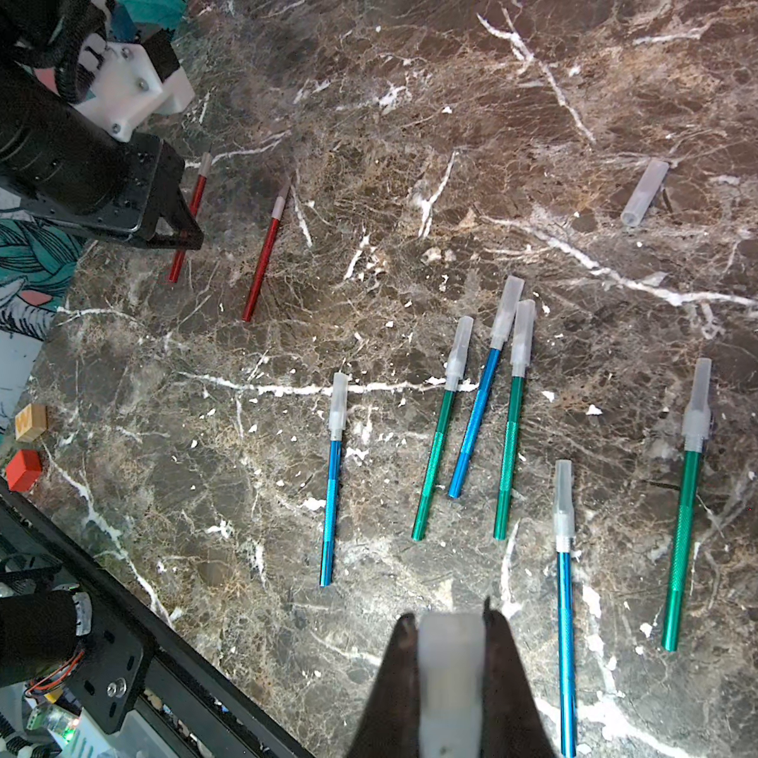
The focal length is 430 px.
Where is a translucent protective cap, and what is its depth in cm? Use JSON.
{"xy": [502, 324], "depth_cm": 28.1}
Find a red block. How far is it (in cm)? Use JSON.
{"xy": [22, 472], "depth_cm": 45.5}
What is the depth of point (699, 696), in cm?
20.9
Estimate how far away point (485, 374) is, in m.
0.28
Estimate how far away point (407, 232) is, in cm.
34.1
